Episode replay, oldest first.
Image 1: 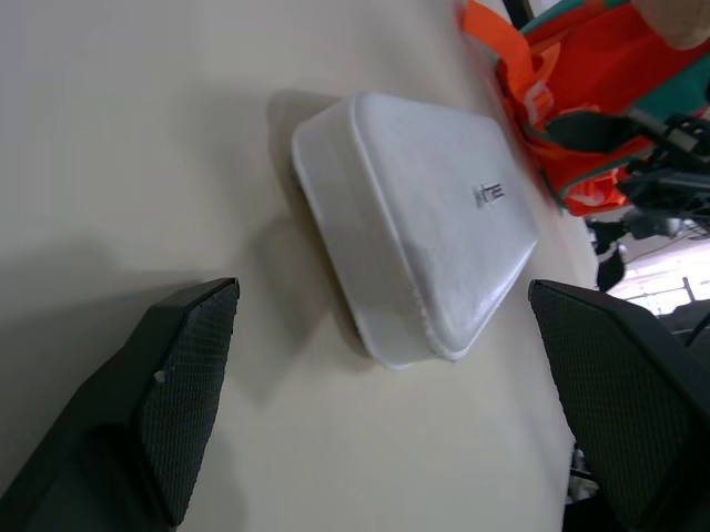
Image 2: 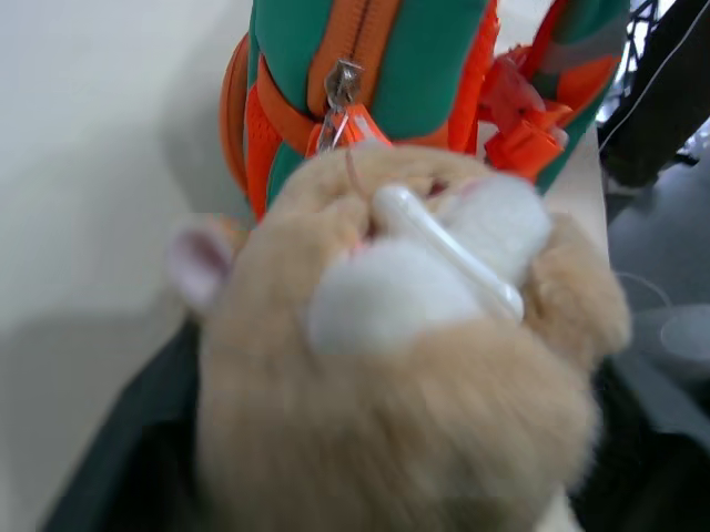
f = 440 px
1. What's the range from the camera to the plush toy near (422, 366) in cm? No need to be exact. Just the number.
6
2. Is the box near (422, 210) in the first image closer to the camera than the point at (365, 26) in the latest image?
No
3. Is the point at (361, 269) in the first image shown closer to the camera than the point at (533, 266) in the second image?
No
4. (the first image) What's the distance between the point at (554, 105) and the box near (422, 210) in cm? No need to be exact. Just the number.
35
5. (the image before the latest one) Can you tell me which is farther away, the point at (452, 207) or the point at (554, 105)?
point at (554, 105)
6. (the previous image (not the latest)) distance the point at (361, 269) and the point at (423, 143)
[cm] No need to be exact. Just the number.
5
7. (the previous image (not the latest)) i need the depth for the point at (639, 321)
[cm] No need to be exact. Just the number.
7
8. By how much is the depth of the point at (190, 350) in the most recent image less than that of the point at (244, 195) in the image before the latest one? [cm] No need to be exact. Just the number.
5
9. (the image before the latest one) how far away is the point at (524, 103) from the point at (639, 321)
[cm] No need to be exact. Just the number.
37
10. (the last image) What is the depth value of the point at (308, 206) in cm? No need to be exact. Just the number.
7
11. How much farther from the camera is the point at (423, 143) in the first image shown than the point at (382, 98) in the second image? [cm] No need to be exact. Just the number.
2
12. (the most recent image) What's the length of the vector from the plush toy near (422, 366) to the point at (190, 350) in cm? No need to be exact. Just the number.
4
